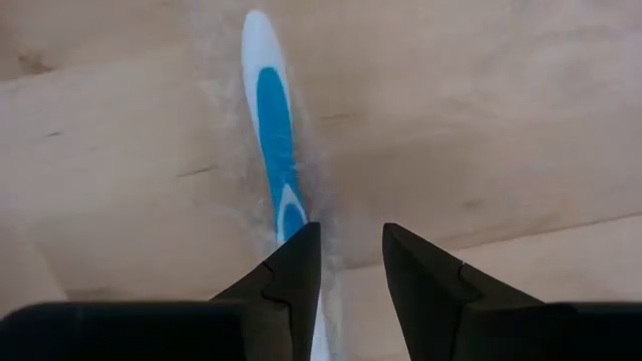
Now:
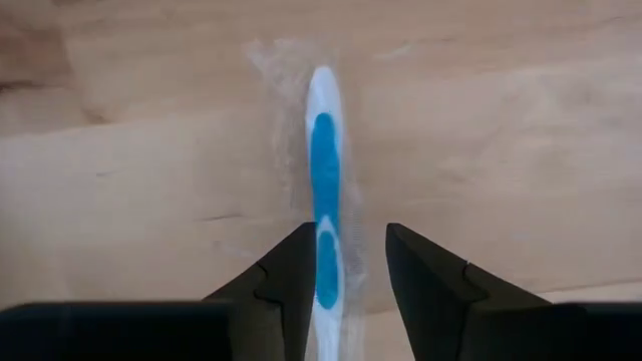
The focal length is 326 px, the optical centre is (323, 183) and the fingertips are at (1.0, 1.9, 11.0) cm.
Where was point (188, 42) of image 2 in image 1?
out of view
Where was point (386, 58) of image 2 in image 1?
out of view
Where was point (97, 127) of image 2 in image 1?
[37, 78]
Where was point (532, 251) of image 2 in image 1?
[550, 183]
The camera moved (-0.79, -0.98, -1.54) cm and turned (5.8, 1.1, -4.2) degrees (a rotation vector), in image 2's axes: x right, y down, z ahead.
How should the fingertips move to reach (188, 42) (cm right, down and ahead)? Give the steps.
Same point in image 1: out of view, so can't triangulate
Depth by eye ≈ 11.7 cm
Right of the camera = (x - centre x) × depth / focal length = (188 - 323) × 11.7 / 326 = -4.8 cm
Down from the camera = (y - centre y) × depth / focal length = (42 - 183) × 11.7 / 326 = -5.1 cm
From the fingertips = (right, down, depth) - fingertips = (-4.8, -5.1, 11.7) - (1.0, 1.9, 11.0) = (-5.8, -7.0, 0.7) cm
Between the fingers? no
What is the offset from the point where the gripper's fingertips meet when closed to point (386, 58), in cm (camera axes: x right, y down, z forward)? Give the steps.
Same point in image 1: out of view, so can't triangulate
Depth by eye ≈ 11.9 cm
Right of the camera = (x - centre x) × depth / focal length = (386 - 323) × 11.9 / 326 = 2.3 cm
Down from the camera = (y - centre y) × depth / focal length = (58 - 183) × 11.9 / 326 = -4.6 cm
From the fingertips = (right, down, depth) - fingertips = (2.3, -4.6, 11.9) - (1.0, 1.9, 11.0) = (1.3, -6.5, 0.9) cm
Between the fingers? no
